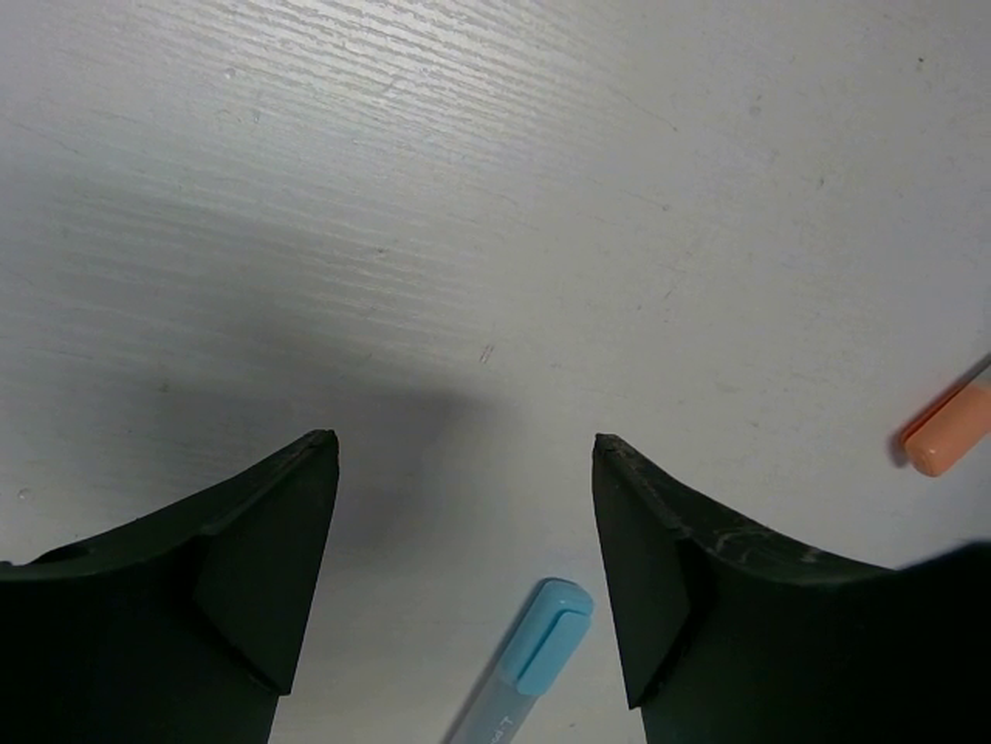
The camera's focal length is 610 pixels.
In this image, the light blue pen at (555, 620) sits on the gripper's right.
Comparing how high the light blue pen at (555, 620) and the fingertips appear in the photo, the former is lower.
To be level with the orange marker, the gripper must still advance 76 mm.
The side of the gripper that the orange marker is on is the right.
